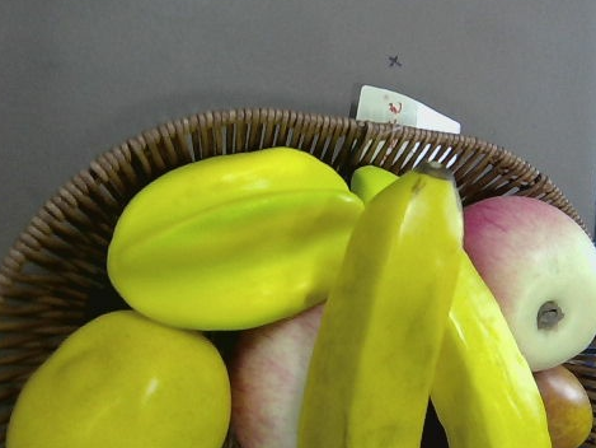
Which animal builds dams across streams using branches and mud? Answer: Beavers build dams across streams with branches and mud.
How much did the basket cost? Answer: The photo can't tell me that.
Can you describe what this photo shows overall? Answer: A brown woven basket holds a mix of fruit, mostly yellow, with some pink and pale pieces among them. The basket sits on a plain grey surface, and a bit of white paper with red marks pokes out by its rim.
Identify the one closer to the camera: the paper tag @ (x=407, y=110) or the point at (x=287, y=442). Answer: point at (x=287, y=442)
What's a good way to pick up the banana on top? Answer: Grip it gently around the middle.
